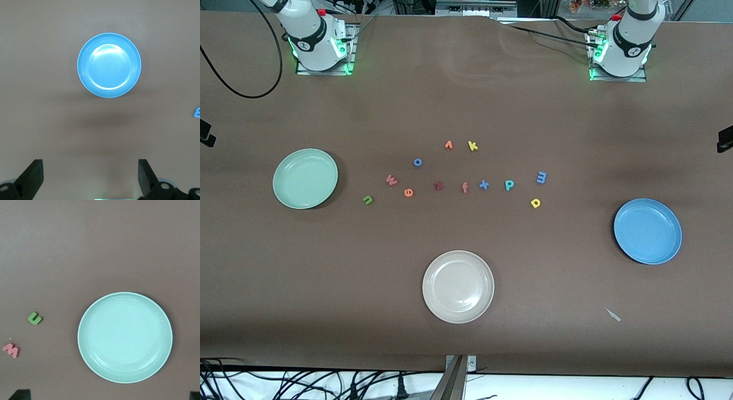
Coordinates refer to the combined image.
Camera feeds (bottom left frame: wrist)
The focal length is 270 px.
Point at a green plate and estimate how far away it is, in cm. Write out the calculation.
Pixel: (125, 337)
Endpoints: (77, 337), (173, 337)
Size in the image = 173 - 77 = 96 px
True size ≈ 20.1 cm
Depth = focal length × true size / size in the image = 270 × 20.1 / 96 = 56.5 cm
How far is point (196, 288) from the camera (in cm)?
56.4
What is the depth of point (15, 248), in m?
0.56
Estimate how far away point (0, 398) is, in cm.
62.1
